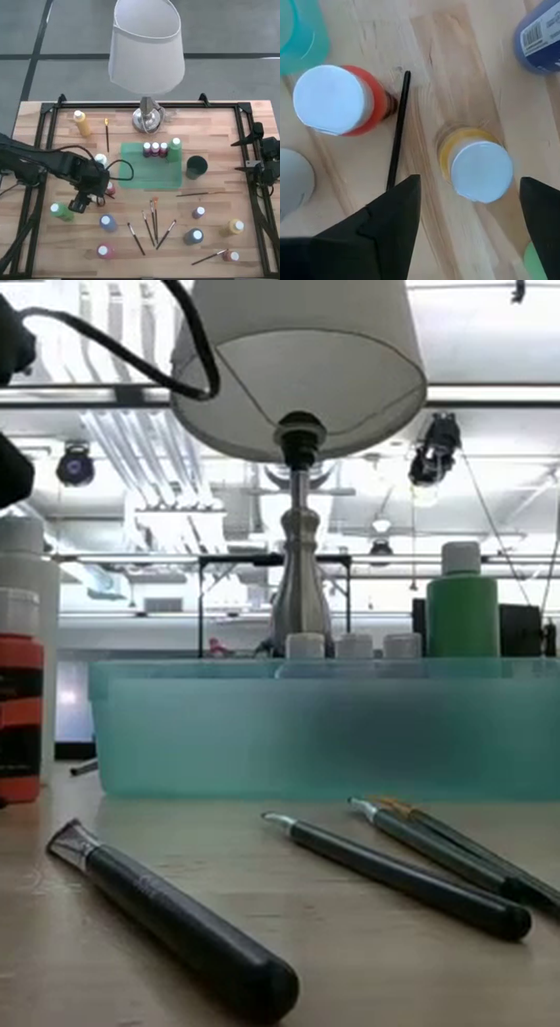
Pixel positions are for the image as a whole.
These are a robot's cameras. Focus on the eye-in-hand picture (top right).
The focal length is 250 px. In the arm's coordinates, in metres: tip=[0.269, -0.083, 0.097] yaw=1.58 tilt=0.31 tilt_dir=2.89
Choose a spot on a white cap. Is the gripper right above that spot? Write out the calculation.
White cap: pixel (481, 170)
Where the gripper would land: (472, 186)
Gap right in the picture ≈ 0.004 m
Gap up in the picture ≈ 0.007 m
Picture right, in the arm's axes = (cos(yaw), sin(yaw)) = (cos(1.58), sin(1.58)) = (-0.009, 1.000)
Picture up, in the arm's axes = (-sin(yaw), cos(yaw)) = (-1.000, -0.009)
Move = gap right × picture right + gap up × picture up = 0.004 × (-0.009, 1.000) + 0.007 × (-1.000, -0.009) = (-0.007, 0.004) m
New position = tip + move = (0.269, -0.083) + (-0.007, 0.004) = (0.262, -0.079) m
Distance to move = √((-0.007)² + 0.004²) = 0.008 m
Lined up (within 0.02 m)? 0.008 < 0.02, so yes
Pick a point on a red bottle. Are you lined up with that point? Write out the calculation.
Red bottle: pixel (336, 99)
Where the gripper would land: (472, 186)
Gap right in the picture ≈ -0.054 m
Gap up in the picture ≈ 0.036 m
Picture right, in the arm's axes = (cos(yaw), sin(yaw)) = (cos(1.58), sin(1.58)) = (-0.009, 1.000)
Picture up, in the arm's axes = (-sin(yaw), cos(yaw)) = (-1.000, -0.009)
Move = gap right × picture right + gap up × picture up = -0.054 × (-0.009, 1.000) + 0.036 × (-1.000, -0.009) = (-0.036, -0.054) m
New position = tip + move = (0.269, -0.083) + (-0.036, -0.054) = (0.233, -0.137) m
Distance to move = √((-0.036)² + (-0.054)²) = 0.065 m
Lined up (within 0.02 m)? 0.065 ≥ 0.02, so no
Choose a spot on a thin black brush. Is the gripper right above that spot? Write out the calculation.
Thin black brush: pixel (397, 128)
Where the gripper would land: (472, 186)
Gap right in the picture ≈ -0.043 m
Gap up in the picture ≈ 0.026 m
Picture right, in the arm's axes = (cos(yaw), sin(yaw)) = (cos(1.58), sin(1.58)) = (-0.009, 1.000)
Picture up, in the arm's axes = (-sin(yaw), cos(yaw)) = (-1.000, -0.009)
Move = gap right × picture right + gap up × picture up = -0.043 × (-0.009, 1.000) + 0.026 × (-1.000, -0.009) = (-0.026, -0.043) m
New position = tip + move = (0.269, -0.083) + (-0.026, -0.043) = (0.243, -0.126) m
Distance to move = √((-0.026)² + (-0.043)²) = 0.050 m
Lined up (within 0.02 m)? 0.050 ≥ 0.02, so no
